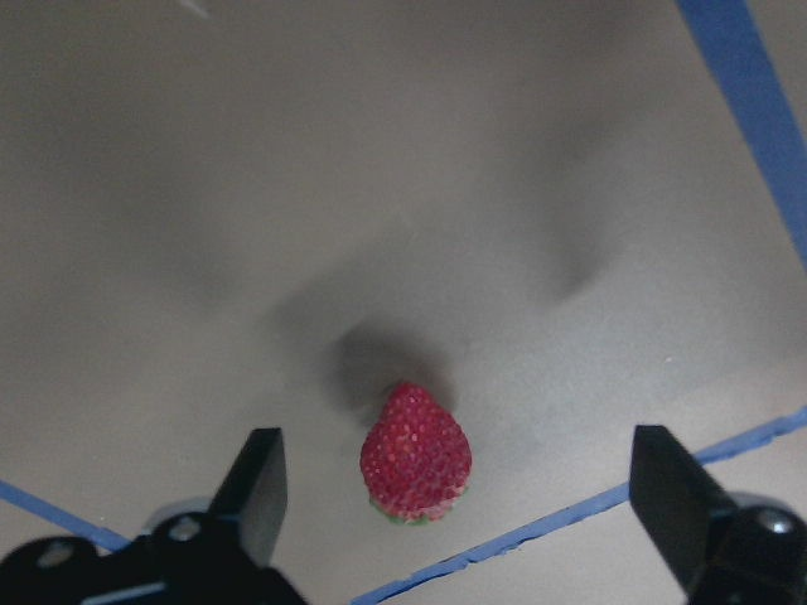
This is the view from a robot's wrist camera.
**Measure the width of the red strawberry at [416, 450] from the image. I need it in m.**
0.029

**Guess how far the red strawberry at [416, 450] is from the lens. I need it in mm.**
156

